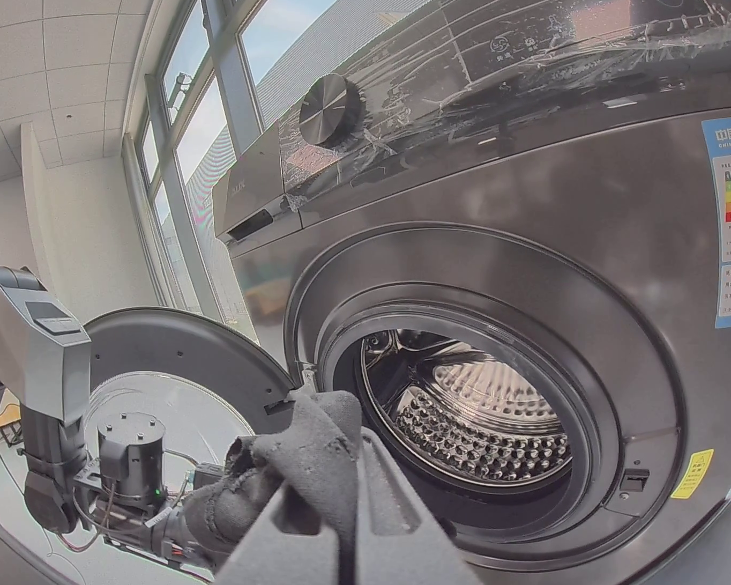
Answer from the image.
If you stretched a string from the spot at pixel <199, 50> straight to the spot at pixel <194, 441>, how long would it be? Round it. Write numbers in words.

ninety-two inches

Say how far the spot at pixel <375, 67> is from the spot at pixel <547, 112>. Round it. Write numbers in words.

five inches

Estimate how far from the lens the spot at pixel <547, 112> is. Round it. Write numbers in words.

five inches

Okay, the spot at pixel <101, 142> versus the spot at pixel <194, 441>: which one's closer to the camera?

the spot at pixel <194, 441>

